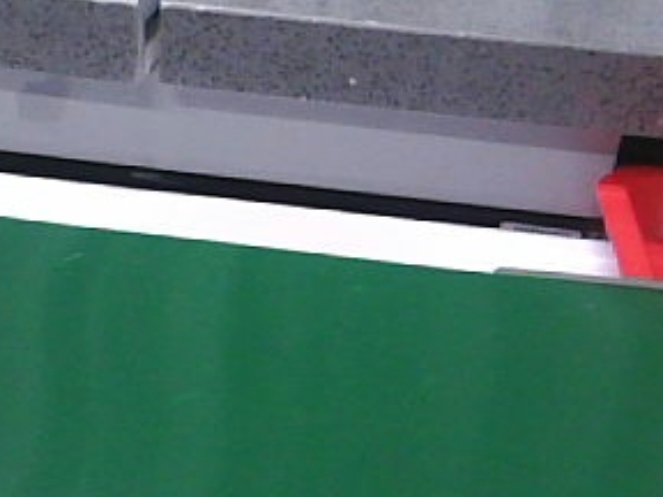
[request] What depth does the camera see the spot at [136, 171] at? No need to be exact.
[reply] 57 centimeters
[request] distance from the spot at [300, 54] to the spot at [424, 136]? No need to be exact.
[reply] 7 centimeters
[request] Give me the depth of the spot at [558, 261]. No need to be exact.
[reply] 53 centimeters
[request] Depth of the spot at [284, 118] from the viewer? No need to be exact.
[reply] 55 centimeters
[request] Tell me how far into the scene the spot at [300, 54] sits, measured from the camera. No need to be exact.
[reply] 52 centimeters
